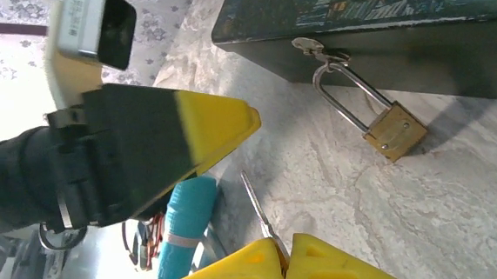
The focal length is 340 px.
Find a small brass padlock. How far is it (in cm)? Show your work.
Position in the image: (395, 131)
Endpoints: (293, 40), (411, 147)
Apparent span = √((411 - 293)² + (147 - 40)²) = 159 px
True span ≈ 9.3 cm
Depth = focal length × true span / apparent span = 340 × 9.3 / 159 = 19.9 cm
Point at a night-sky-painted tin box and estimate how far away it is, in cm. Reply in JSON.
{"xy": [438, 5], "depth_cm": 12.4}
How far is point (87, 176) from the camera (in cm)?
15.8
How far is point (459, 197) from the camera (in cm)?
18.0
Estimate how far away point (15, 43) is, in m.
0.557
